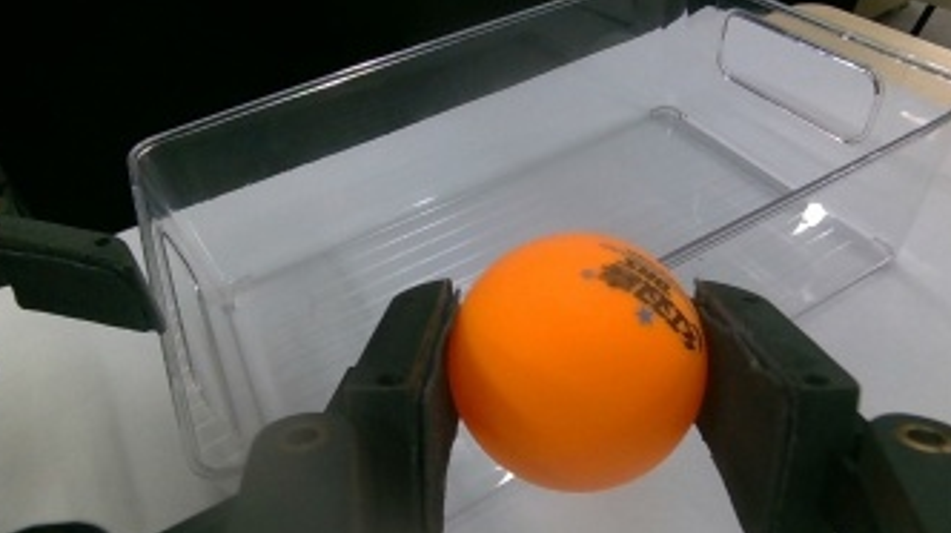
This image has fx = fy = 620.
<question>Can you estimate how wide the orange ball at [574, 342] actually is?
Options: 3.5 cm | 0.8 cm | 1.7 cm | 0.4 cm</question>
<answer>3.5 cm</answer>
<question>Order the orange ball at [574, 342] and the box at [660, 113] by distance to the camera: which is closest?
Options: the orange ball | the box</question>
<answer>the orange ball</answer>
